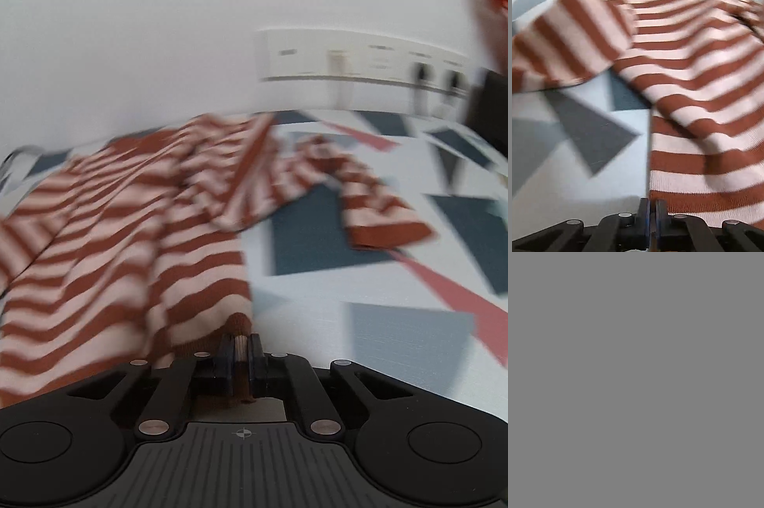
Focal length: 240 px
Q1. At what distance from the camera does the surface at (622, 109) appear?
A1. 22.1 cm

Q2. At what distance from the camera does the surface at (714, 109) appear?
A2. 22.2 cm

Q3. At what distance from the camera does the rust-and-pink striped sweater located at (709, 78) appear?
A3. 24.0 cm

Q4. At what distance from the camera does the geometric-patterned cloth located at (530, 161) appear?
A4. 18.4 cm

